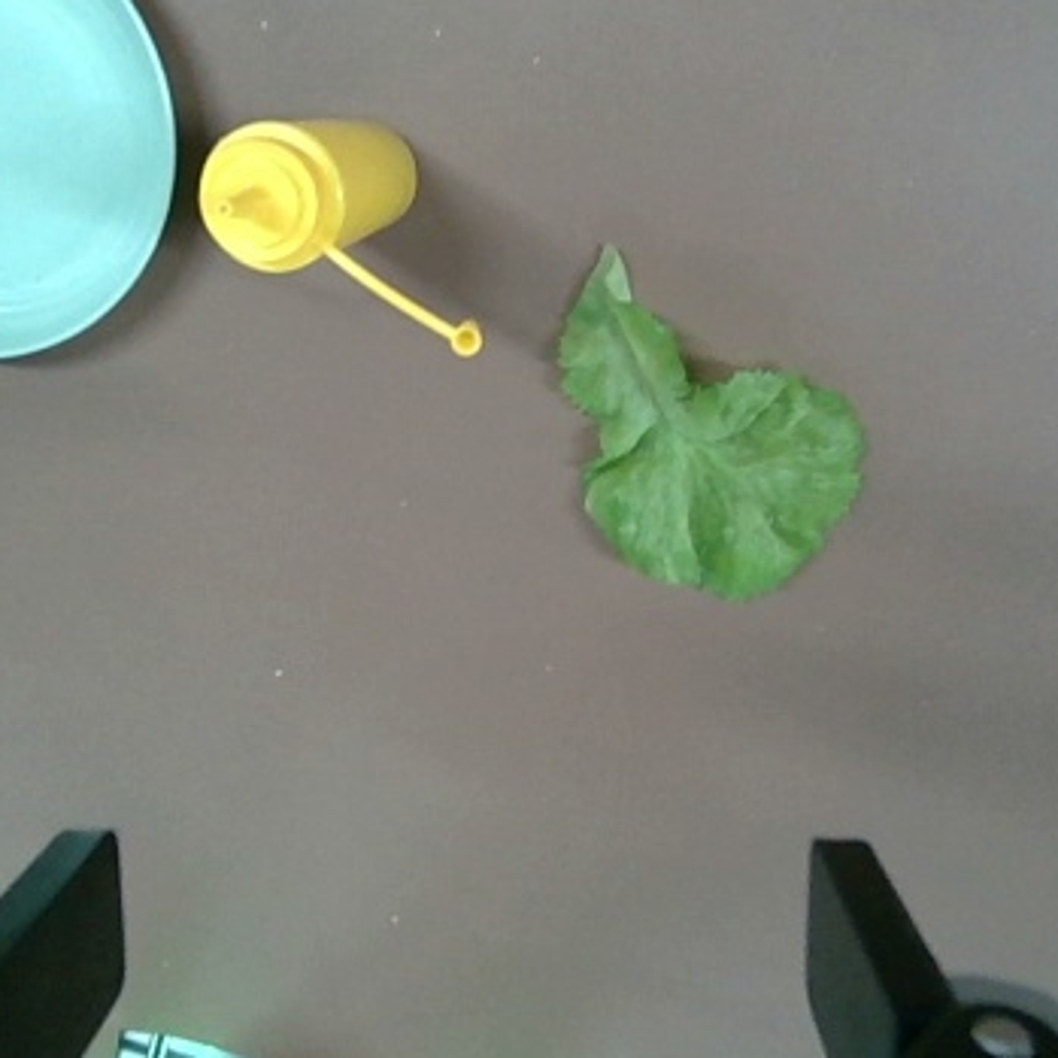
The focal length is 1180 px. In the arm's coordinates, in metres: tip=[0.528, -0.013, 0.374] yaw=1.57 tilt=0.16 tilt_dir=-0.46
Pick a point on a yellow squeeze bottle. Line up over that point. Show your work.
Yellow squeeze bottle: pixel (292, 189)
Spot straight below the gripper: (579, 358)
Error right in the picture ≈ -0.083 m
Error up in the picture ≈ 0.082 m
Picture right, in the arm's axes = (cos(yaw), sin(yaw)) = (cos(1.57), sin(1.57)) = (0.001, 1.000)
Picture up, in the arm's axes = (-sin(yaw), cos(yaw)) = (-1.000, 0.001)
Move = error right × picture right + error up × picture up = -0.083 × (0.001, 1.000) + 0.082 × (-1.000, 0.001) = (-0.082, -0.083) m
New position = tip + move = (0.528, -0.013) + (-0.082, -0.083) = (0.446, -0.096) m
Distance to move = √((-0.082)² + (-0.083)²) = 0.117 m
Lined up before moving (within 0.02 m)? 0.117 ≥ 0.02, so no
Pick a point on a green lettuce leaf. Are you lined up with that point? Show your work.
Green lettuce leaf: pixel (716, 480)
Spot straight below the gripper: (579, 358)
Error right in the picture ≈ 0.061 m
Error up in the picture ≈ -0.054 m
Picture right, in the arm's axes = (cos(yaw), sin(yaw)) = (cos(1.57), sin(1.57)) = (0.001, 1.000)
Picture up, in the arm's axes = (-sin(yaw), cos(yaw)) = (-1.000, 0.001)
Move = error right × picture right + error up × picture up = 0.061 × (0.001, 1.000) + (-0.054) × (-1.000, 0.001) = (0.054, 0.061) m
New position = tip + move = (0.528, -0.013) + (0.054, 0.061) = (0.582, 0.048) m
Distance to move = √(0.054² + 0.061²) = 0.081 m
Lined up (within 0.02 m)? 0.081 ≥ 0.02, so no
